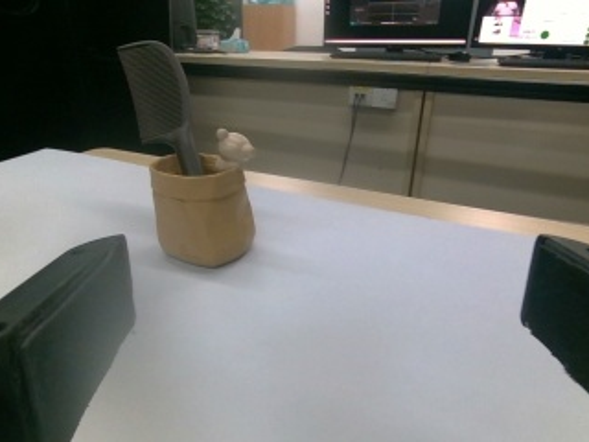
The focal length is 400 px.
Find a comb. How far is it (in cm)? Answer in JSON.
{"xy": [159, 94], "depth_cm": 36.0}
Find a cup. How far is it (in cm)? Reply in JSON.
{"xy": [203, 220], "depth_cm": 31.1}
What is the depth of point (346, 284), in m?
0.309
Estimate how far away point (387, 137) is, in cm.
149.9
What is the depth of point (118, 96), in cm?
123.7
